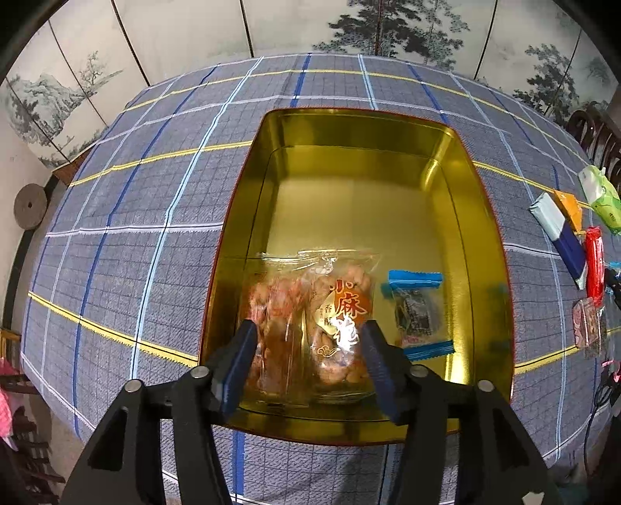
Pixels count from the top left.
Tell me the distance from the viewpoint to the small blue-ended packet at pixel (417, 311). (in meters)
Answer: Approximately 0.140 m
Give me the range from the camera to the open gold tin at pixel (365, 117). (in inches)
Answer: Approximately 7.0 in
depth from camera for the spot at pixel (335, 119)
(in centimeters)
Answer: Approximately 18.5 cm
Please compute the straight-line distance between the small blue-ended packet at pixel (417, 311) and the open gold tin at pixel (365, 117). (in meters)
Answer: Approximately 0.166 m
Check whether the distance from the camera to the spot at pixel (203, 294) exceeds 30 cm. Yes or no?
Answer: No
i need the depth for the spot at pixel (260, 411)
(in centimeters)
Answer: Approximately 13.0 cm
